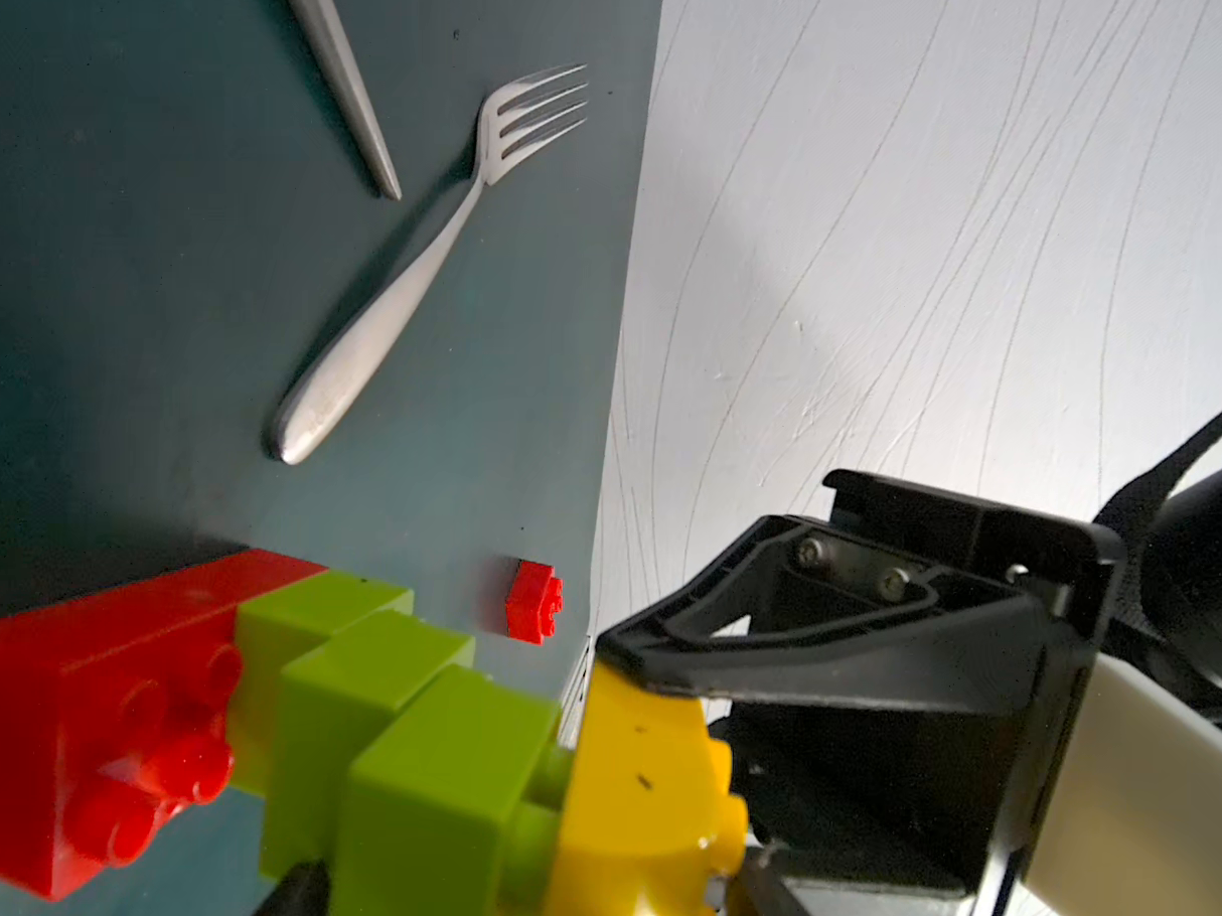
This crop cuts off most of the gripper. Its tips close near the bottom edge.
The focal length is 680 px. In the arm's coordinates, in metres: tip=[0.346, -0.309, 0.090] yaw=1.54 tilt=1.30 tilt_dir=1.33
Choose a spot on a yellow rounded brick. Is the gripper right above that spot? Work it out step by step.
Yellow rounded brick: at (636, 857)
Spot straight below the gripper: (216, 803)
Offset right in the picture: about -0.003 m
Offset up in the picture: about 0.025 m, after correcting for the viewing angle (in raw pixels, the point is below the landing spot)
Picture right, in the arm's axes = (cos(yaw), sin(yaw)) = (cos(1.54), sin(1.54)) = (0.031, 1.000)
Picture up, in the arm's axes = (-sin(yaw), cos(yaw)) = (-1.000, 0.031)
Move = offset right * picture right + offset up * picture up = -0.003 * (0.031, 1.000) + 0.025 * (-1.000, 0.031) = (-0.025, -0.002) m
Target = tip + move = (0.346, -0.309) + (-0.025, -0.002) = (0.321, -0.311) m
Length of the move = sqrt((-0.025)^2 + (-0.002)^2) = 0.025 m
Lined up (within 0.02 m)? 0.025 >= 0.02, so no
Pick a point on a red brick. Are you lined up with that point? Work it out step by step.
Red brick: at (84, 731)
Spot straight below the gripper: (216, 803)
Offset right in the picture: about -0.006 m
Offset up in the picture: about 0.024 m
Picture right, in the arm's axes = (cos(yaw), sin(yaw)) = (cos(1.54), sin(1.54)) = (0.031, 1.000)
Picture up, in the arm's axes = (-sin(yaw), cos(yaw)) = (-1.000, 0.031)
Move = offset right * picture right + offset up * picture up = -0.006 * (0.031, 1.000) + 0.024 * (-1.000, 0.031) = (-0.024, -0.005) m
Target = tip + move = (0.346, -0.309) + (-0.024, -0.005) = (0.322, -0.314) m
Length of the move = sqrt((-0.024)^2 + (-0.005)^2) = 0.025 m
Lined up (within 0.02 m)? 0.025 >= 0.02, so no
